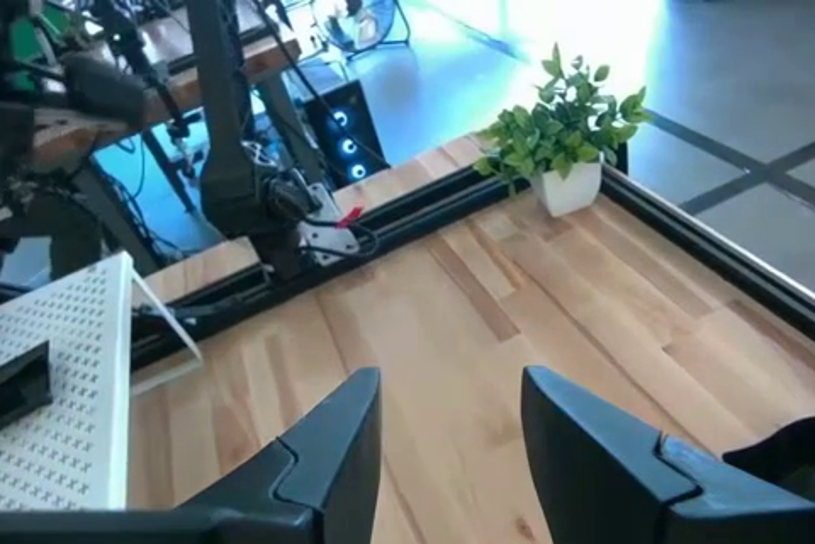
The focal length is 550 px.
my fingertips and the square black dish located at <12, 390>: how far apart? 411 millimeters in a straight line.
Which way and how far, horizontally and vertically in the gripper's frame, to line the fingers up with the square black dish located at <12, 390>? Shift 297 millimeters to the left and 141 millimeters down.
